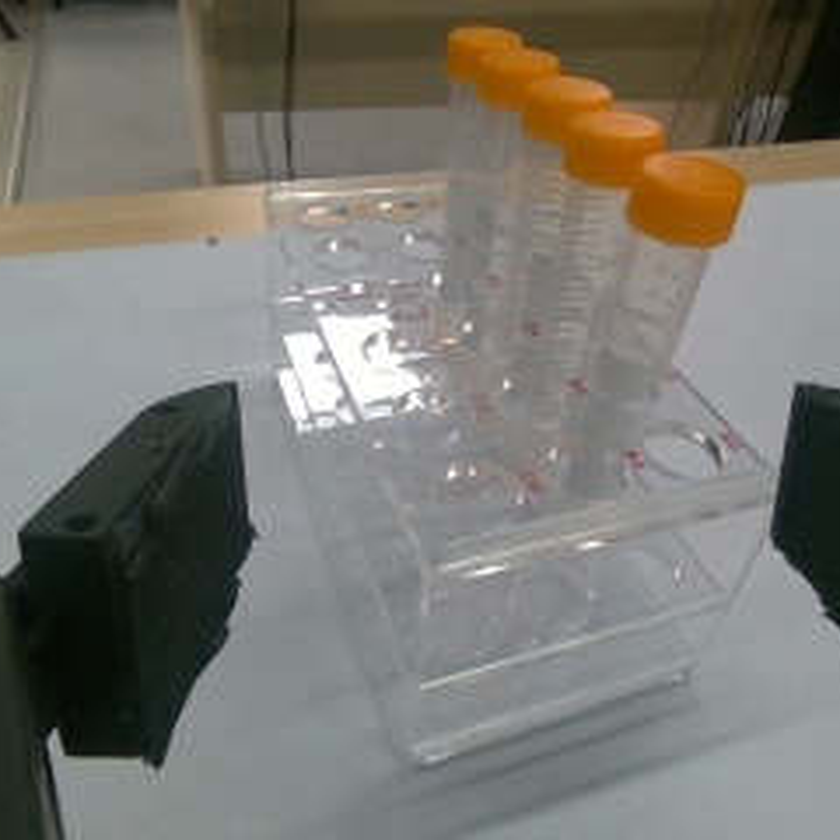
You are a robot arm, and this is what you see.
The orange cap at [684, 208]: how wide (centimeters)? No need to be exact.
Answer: Approx. 2 cm
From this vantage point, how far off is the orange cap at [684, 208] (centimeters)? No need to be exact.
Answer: Approx. 14 cm
